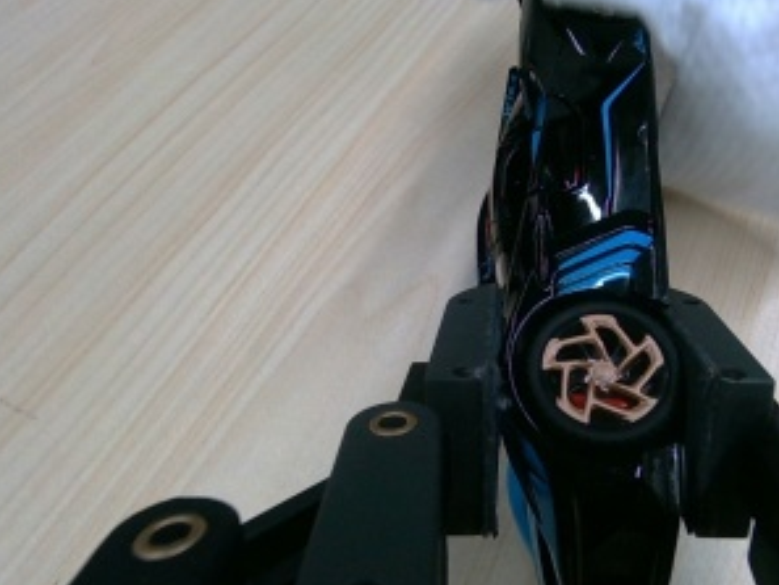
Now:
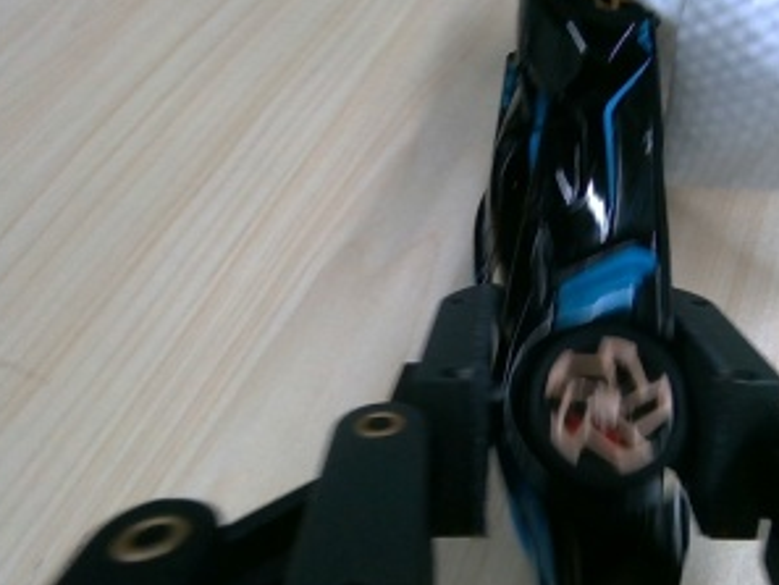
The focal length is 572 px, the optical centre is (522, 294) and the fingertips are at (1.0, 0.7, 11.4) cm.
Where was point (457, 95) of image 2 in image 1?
[463, 139]
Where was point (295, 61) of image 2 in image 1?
[305, 101]
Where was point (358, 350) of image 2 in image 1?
[351, 394]
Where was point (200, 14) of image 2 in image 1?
[216, 53]
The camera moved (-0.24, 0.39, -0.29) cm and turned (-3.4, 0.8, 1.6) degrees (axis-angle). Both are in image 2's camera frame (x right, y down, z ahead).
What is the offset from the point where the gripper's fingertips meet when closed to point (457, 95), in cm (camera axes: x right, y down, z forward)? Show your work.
Match in image 1: (463, 139)
Lens distortion: small
Corrected for the turn = (463, 139) rotated by (3.4, -0.8, -1.6) degrees = (449, 104)
Parallax in y = 104 - 95 = 9 px, too small to triangulate
Depth: about 19.6 cm
Right of the camera = (x - centre x) * depth / focal length = (457 - 522) * 19.6 / 572 = -2.2 cm
Down from the camera = (y - centre y) * depth / focal length = (95 - 294) * 19.6 / 572 = -6.8 cm
Offset = (right, down, depth) - fingertips = (-2.2, -6.8, 19.6) - (1.0, 0.7, 11.4) = (-3.2, -7.5, 8.2) cm
Between the fingers? no
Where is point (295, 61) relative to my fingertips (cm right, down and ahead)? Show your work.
Match in image 1: (305, 101)
Lens distortion: small
Corrected for the turn = (305, 101) rotated by (3.4, -0.8, -1.6) degrees = (285, 68)
Parallax in x = 285 - 295 = -10 px
Pixels from centre = 285 - 522 = -237 px
Depth = (focal length * move right - pixels from centre * move ahead) / parallax = (572 * (-0.24) - (-237) * (-0.29)) / (-10) = (-137.28 - 68.73) / (-10) = -206.01 / (-10) = 20.6 cm
Right of the camera: about -8.3 cm
Down from the camera: about -8.5 cm
Offset = (right, down, depth) - fingertips = (-8.3, -8.5, 20.6) - (1.0, 0.7, 11.4) = (-9.3, -9.2, 9.2) cm
Between the fingers? no
